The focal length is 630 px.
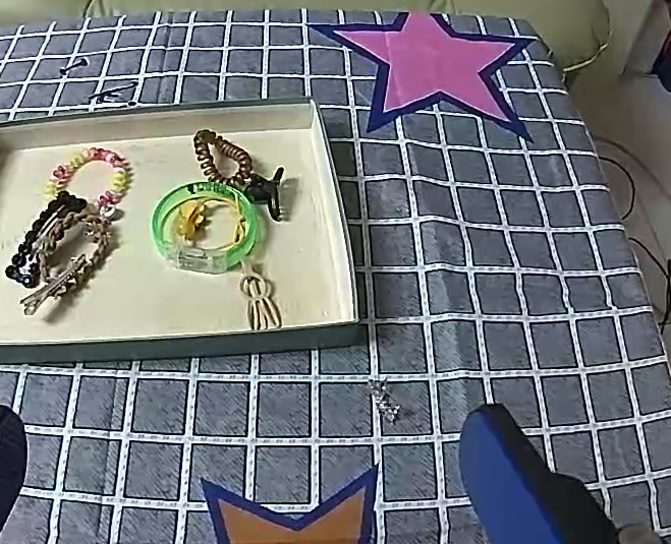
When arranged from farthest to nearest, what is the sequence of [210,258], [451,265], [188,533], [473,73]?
[473,73] > [451,265] > [210,258] > [188,533]

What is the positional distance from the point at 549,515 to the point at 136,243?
399mm

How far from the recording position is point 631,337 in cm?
44.3

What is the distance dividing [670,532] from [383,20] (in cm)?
54.8

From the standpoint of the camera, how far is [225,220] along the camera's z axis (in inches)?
18.19

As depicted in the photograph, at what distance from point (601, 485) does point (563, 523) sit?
1.122ft

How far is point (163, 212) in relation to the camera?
446 mm

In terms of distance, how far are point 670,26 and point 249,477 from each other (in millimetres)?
1612

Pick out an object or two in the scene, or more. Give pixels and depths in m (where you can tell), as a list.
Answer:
- green bangle (207,226)
- shallow tray (146,343): 0.376 m
- pastel bead bracelet (95,175)
- black clip (270,192): 0.462 m
- checked tablecloth (512,266): 0.468 m

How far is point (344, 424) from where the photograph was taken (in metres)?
0.390

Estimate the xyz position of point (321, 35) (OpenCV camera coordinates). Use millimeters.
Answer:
(-10, -239, 603)

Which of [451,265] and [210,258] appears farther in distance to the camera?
[451,265]

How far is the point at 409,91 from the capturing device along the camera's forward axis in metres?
0.568

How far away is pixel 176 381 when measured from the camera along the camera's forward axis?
15.43 inches

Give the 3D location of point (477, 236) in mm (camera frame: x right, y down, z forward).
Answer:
(111, -27, 480)

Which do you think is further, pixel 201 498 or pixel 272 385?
pixel 272 385

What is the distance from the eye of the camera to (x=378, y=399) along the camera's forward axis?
400 mm

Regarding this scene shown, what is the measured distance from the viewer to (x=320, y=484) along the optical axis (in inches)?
14.46
